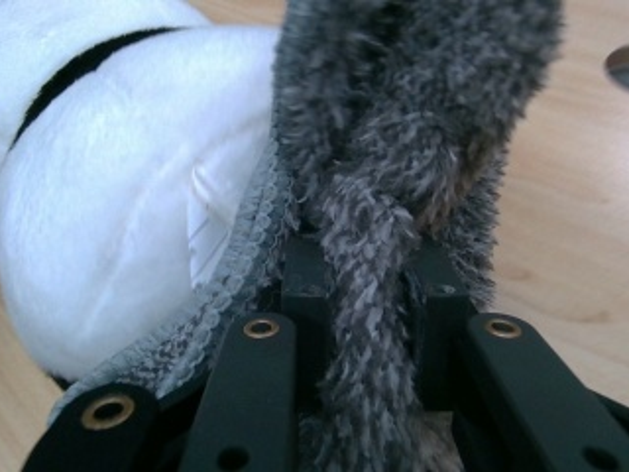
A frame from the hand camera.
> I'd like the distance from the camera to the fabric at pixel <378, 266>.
8.1 cm
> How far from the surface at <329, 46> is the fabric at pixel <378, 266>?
4.7 cm
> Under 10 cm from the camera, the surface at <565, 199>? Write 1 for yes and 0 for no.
0
